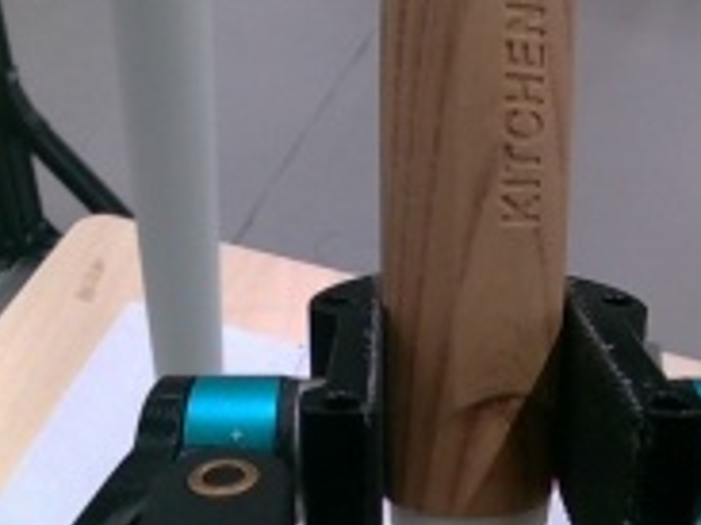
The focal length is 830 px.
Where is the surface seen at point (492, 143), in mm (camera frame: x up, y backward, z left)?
(12, -82, -14)

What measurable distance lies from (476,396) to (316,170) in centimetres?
168.3

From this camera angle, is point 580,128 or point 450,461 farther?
point 580,128

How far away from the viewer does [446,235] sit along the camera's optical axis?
0.270ft

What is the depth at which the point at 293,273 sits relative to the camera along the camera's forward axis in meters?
0.642

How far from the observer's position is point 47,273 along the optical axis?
62.1 cm

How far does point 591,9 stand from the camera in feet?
8.134

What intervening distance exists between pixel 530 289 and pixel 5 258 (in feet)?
4.925

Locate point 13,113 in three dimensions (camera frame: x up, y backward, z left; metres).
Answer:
(0.223, -1.293, 0.506)

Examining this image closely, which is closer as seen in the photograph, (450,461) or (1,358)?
(450,461)

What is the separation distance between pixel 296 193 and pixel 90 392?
46.58 inches

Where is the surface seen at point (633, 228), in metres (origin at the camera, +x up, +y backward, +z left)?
(0.072, -1.736, -0.601)

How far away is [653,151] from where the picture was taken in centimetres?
195.4

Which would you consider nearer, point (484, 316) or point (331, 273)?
point (484, 316)

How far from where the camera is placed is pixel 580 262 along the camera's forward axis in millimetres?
1633

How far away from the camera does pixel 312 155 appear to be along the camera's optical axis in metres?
1.786

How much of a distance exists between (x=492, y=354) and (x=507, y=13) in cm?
3.4

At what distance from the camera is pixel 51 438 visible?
499 mm

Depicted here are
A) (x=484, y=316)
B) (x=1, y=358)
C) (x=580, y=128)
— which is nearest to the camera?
(x=484, y=316)

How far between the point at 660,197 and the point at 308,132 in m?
0.794

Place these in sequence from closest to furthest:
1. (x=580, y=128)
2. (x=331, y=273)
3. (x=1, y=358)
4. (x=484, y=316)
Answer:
(x=484, y=316), (x=1, y=358), (x=331, y=273), (x=580, y=128)

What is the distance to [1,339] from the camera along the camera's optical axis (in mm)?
572
